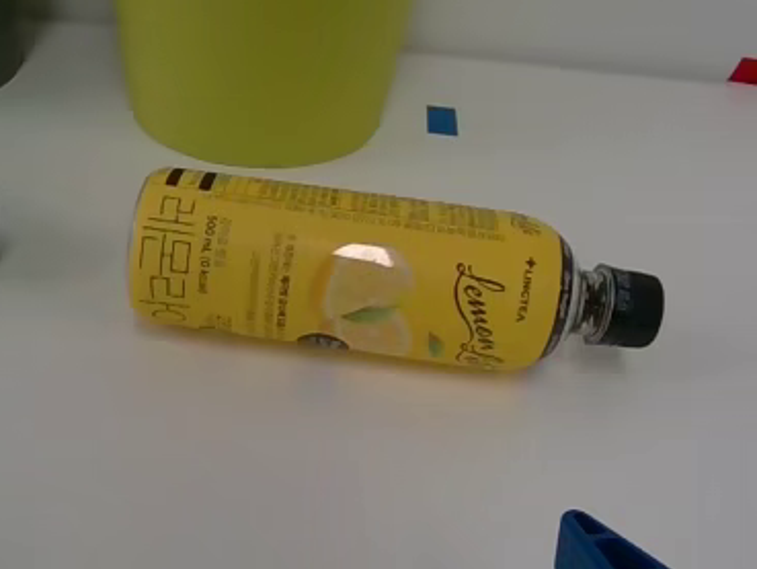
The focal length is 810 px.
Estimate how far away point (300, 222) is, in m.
0.302
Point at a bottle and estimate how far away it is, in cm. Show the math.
Position in the image: (204, 251)
Endpoints: (131, 240), (661, 314)
Span in the image = √((661 - 131)² + (314 - 240)²) = 535 px
Real span ≈ 20.4 cm
Distance = focal length · real span / span in the image = 810 · 20.4 / 535 = 30.9 cm
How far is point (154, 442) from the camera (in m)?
0.296
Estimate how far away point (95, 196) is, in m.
0.418
